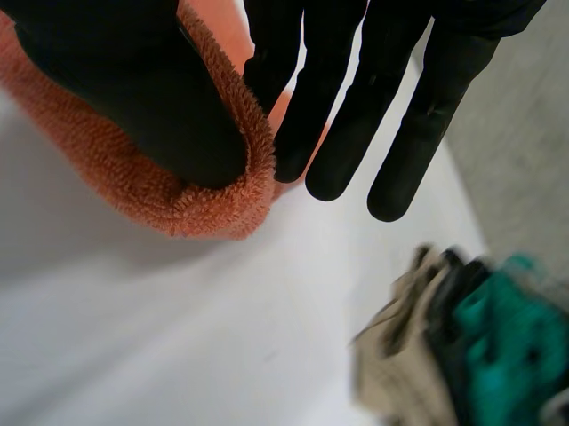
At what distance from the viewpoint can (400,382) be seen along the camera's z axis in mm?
274

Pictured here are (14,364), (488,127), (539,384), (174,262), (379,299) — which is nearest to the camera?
(14,364)

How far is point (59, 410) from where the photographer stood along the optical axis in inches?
5.72

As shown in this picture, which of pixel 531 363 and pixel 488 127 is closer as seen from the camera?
pixel 531 363

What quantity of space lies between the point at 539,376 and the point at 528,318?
1.54 inches

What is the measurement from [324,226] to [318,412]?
0.471 ft

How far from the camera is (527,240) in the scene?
64.5cm

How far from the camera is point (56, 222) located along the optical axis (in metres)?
0.16

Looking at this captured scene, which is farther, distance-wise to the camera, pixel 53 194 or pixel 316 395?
pixel 316 395

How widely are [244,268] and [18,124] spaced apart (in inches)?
5.66

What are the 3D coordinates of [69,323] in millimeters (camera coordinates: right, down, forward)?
(-94, 50, 154)

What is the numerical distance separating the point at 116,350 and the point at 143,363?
0.050 feet

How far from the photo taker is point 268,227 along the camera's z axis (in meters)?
0.26

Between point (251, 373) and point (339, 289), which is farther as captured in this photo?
point (339, 289)

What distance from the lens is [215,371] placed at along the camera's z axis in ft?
0.65

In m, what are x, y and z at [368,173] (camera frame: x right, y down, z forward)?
(0.099, -0.042, 0.397)

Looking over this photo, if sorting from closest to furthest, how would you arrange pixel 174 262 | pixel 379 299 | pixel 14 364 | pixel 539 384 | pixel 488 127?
pixel 14 364 → pixel 174 262 → pixel 539 384 → pixel 379 299 → pixel 488 127

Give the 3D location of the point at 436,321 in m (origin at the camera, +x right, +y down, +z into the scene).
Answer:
(0.134, 0.097, 0.301)

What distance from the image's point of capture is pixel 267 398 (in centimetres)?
21.9

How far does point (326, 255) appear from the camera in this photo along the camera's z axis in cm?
30.1

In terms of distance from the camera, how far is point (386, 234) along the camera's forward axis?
15.36 inches

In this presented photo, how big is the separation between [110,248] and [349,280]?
0.21 meters

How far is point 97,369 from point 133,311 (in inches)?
1.15
